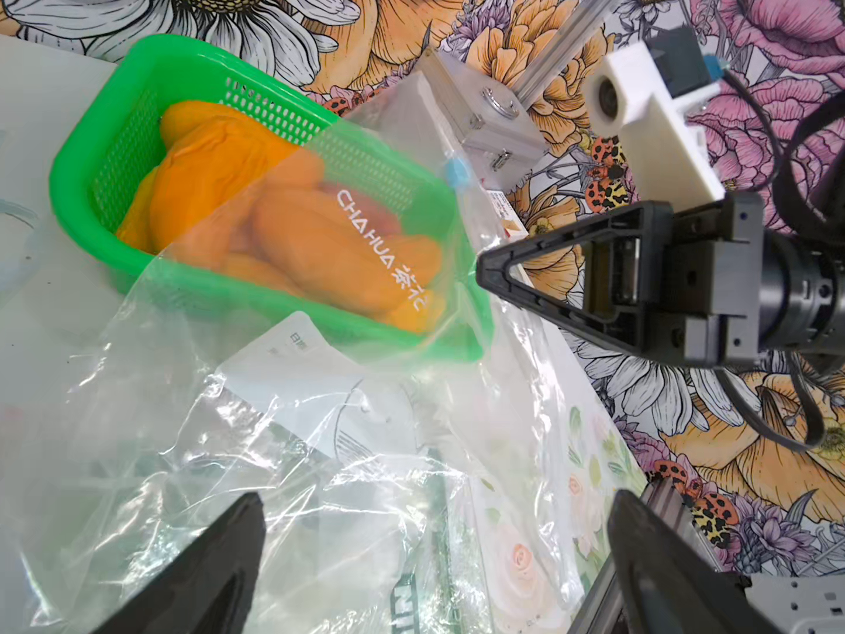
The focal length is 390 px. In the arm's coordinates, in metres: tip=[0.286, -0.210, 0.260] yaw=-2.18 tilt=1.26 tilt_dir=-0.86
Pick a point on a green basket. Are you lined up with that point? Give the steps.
Green basket: pixel (175, 68)
Going straight down, the gripper lands at: (194, 600)
Error right in the picture ≈ -0.166 m
Error up in the picture ≈ 0.364 m
Picture right, in the arm's axes = (cos(yaw), sin(yaw)) = (cos(-2.18), sin(-2.18)) = (-0.572, -0.820)
Picture up, in the arm's axes = (-sin(yaw), cos(yaw)) = (0.820, -0.572)
Move = error right × picture right + error up × picture up = -0.166 × (-0.572, -0.820) + 0.364 × (0.820, -0.572) = (0.393, -0.072) m
Target = tip + move = (0.286, -0.210) + (0.393, -0.072) = (0.679, -0.282) m
Distance to move = √(0.393² + (-0.072)²) = 0.400 m
Lined up (within 0.02 m)? 0.400 ≥ 0.02, so no
